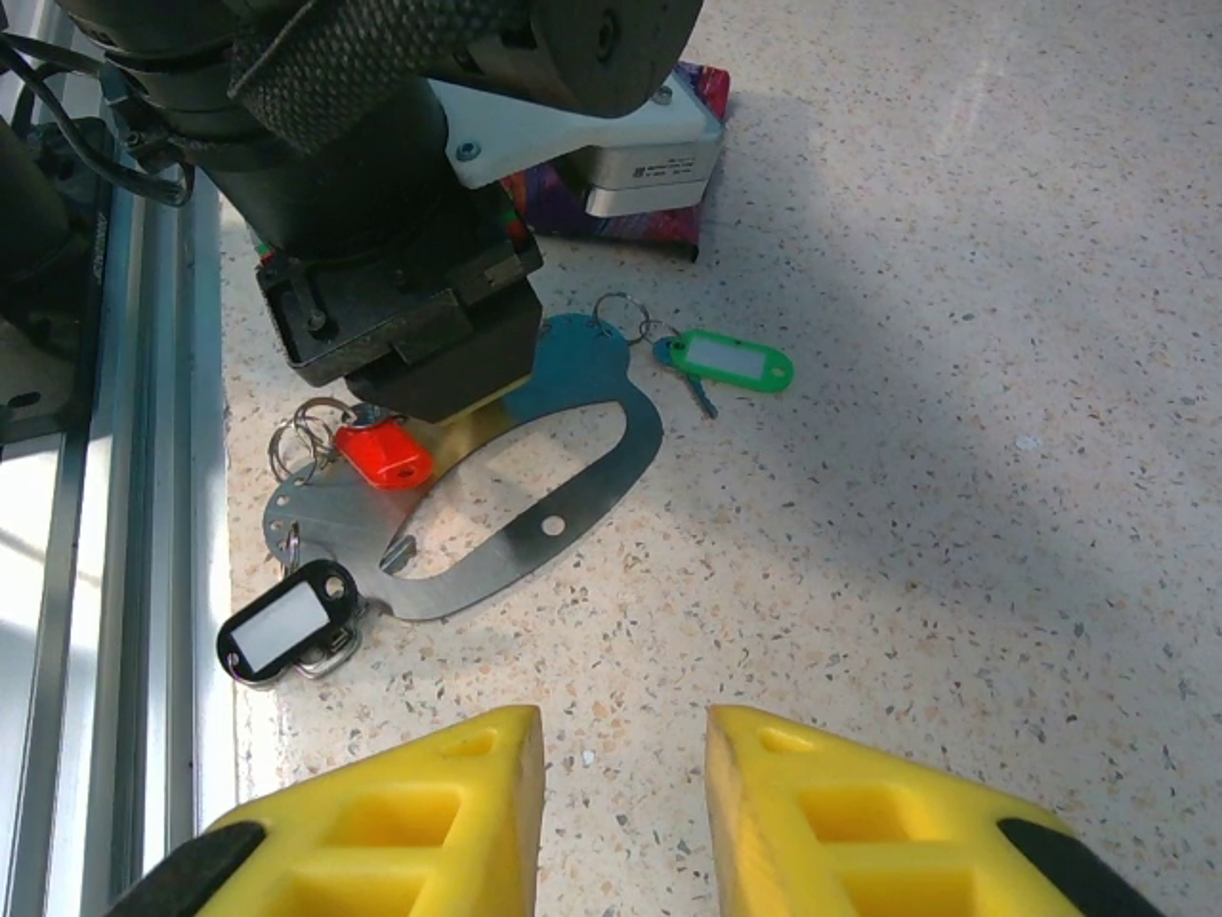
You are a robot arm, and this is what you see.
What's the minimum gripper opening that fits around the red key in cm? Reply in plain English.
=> It's about 3.0 cm across.
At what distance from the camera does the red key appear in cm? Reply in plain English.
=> 25.0 cm from the camera.
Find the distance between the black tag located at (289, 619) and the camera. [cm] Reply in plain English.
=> I'd say 22.3 cm.
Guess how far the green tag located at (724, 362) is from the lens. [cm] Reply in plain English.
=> Roughly 28.5 cm from the viewpoint.
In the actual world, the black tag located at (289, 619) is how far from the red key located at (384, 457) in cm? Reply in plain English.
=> roughly 5.9 cm
